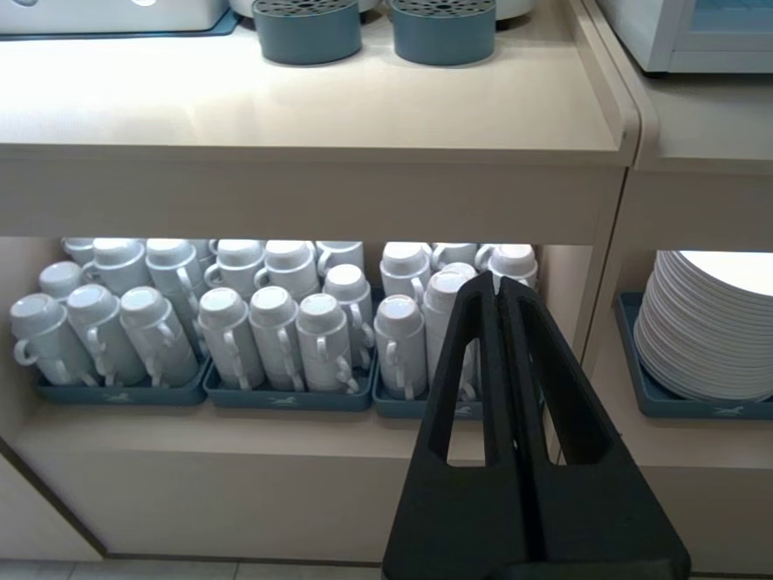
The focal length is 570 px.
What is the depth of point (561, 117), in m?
0.53
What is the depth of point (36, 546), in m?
1.07
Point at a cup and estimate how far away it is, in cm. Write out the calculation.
Location: (274, 310)
Edges: (255, 342), (297, 338)
Span in pixels = √((297 - 255)² + (342 - 338)²) = 42 px
Physical span ≈ 6.6 cm
Depth = focal length × physical span / span in pixels = 570 × 6.6 / 42 = 89.6 cm
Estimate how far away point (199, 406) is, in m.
0.91
